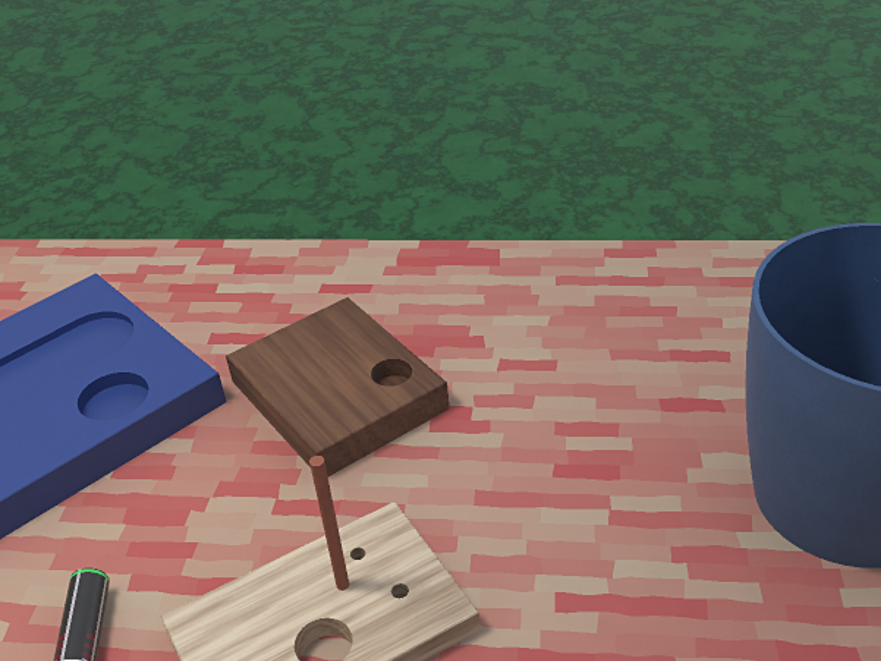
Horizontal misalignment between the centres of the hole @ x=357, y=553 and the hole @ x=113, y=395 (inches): 5.6
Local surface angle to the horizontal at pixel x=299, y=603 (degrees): 0
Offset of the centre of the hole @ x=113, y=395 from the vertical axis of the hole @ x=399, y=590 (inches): 6.5
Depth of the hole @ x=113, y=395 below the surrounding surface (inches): 0.3
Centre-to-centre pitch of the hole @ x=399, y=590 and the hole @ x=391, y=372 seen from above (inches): 4.4
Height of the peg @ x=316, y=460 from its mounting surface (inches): 2.6
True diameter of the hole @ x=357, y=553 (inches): 0.2
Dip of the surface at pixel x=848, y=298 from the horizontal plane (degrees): 85
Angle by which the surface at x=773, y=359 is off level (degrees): 89
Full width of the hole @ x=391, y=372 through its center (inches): 0.7
